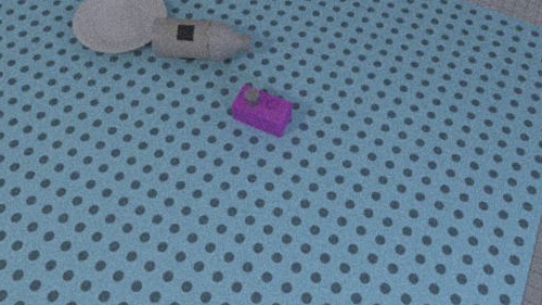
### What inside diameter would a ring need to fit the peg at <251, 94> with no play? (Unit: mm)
22

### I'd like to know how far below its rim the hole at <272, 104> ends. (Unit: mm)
6

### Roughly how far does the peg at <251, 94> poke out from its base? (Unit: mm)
19

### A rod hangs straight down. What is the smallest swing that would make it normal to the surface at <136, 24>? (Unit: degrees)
0

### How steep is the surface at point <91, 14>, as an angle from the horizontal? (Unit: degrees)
21

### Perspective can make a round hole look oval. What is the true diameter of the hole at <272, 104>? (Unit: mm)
22

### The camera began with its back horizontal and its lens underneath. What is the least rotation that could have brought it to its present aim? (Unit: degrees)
28

